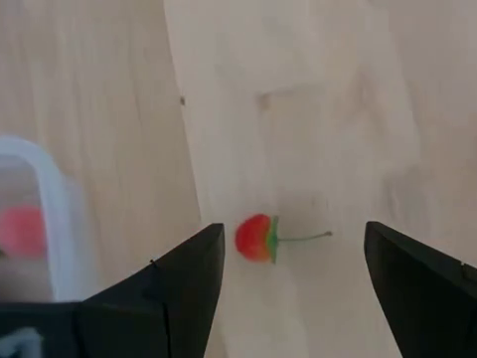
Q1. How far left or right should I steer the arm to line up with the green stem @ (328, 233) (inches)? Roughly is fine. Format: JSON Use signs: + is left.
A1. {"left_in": -1}

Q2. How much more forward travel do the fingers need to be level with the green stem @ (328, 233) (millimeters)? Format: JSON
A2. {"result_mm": 74}

